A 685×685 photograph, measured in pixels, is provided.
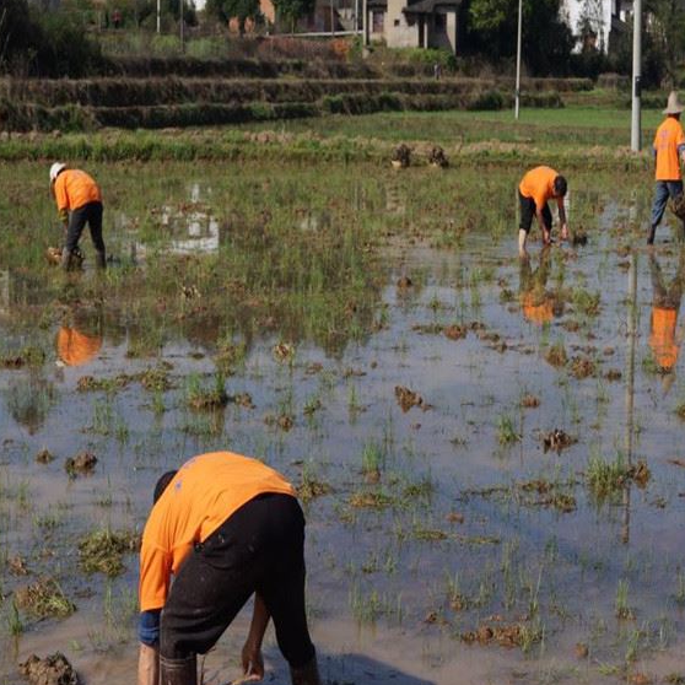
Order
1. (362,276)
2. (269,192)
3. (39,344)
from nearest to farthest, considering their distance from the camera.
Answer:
(39,344) → (362,276) → (269,192)

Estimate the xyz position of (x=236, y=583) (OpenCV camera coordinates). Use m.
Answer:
(-0.31, 0.70, 4.36)

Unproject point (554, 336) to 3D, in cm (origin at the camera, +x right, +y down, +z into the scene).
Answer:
(153, -4, 1097)

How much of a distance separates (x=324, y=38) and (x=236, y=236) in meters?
48.7

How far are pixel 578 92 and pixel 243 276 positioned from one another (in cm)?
4331

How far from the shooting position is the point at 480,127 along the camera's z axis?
34806 mm

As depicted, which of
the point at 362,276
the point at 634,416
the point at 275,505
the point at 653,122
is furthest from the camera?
the point at 653,122

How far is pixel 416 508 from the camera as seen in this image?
6980 mm

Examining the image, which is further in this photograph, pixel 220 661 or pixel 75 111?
pixel 75 111

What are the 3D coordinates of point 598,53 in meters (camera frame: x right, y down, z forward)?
(10.57, -11.94, 62.70)

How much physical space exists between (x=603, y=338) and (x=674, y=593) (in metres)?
5.06

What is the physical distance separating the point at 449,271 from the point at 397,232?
2.69 metres

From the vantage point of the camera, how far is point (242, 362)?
995 centimetres

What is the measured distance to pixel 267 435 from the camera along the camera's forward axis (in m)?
8.15

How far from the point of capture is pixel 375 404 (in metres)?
8.91

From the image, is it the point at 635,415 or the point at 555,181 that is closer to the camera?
the point at 635,415

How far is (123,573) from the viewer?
6.15 meters

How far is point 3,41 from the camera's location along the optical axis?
118 feet

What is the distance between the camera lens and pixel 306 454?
7.80 metres

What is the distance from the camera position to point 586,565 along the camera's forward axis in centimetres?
629

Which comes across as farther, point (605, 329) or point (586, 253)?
point (586, 253)

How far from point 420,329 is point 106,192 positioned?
9.79 meters

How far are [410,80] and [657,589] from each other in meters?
42.5
